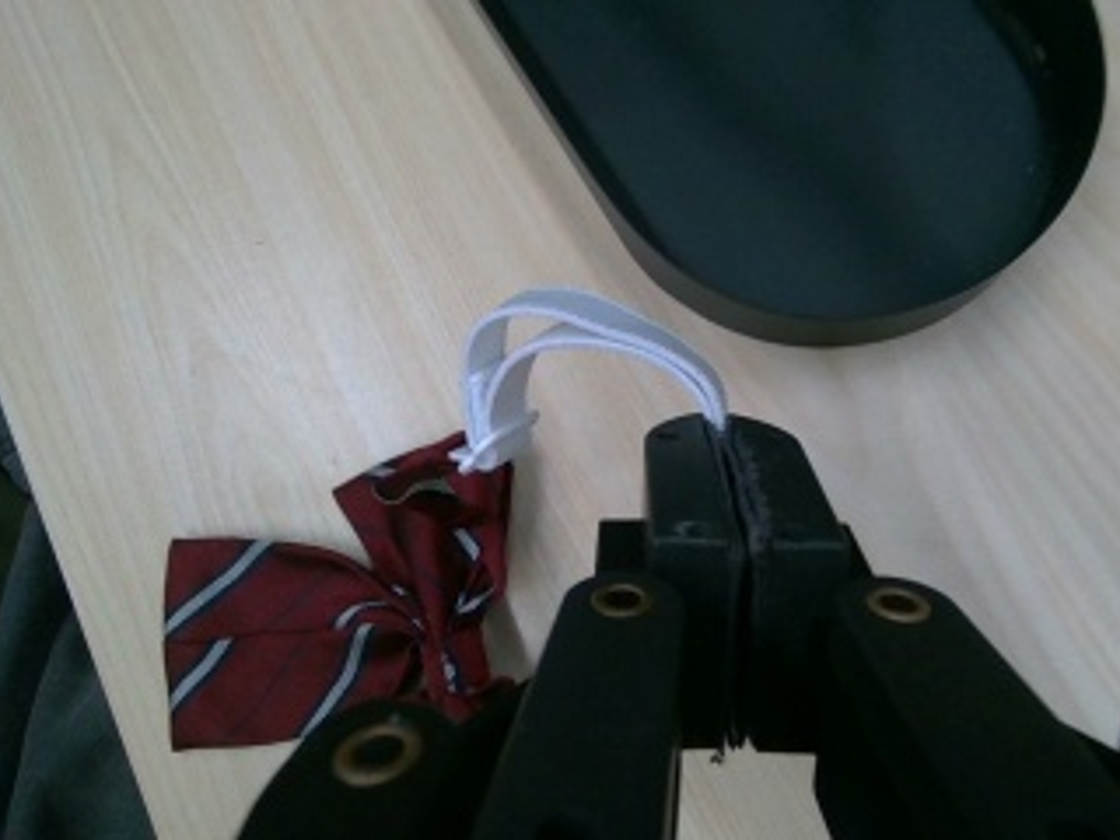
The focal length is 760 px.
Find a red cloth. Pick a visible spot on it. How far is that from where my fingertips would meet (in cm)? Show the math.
Where the fingertips would meet: pixel (699, 464), depth ≈ 11.2 cm
Red cloth: pixel (309, 635), depth ≈ 22.8 cm
Ahead = object depth − fingertip depth = 22.8 − 11.2 = 11.6 cm
Right of the fingertips ≈ -10.8 cm
Down from the fingertips ≈ 5.8 cm
Total distance = √(ahead² + right² + down²) = √(11.6² + (-10.8)² + 5.8²) = 16.9 cm
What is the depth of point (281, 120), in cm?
27.0
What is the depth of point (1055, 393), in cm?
23.2
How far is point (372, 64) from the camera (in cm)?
27.1
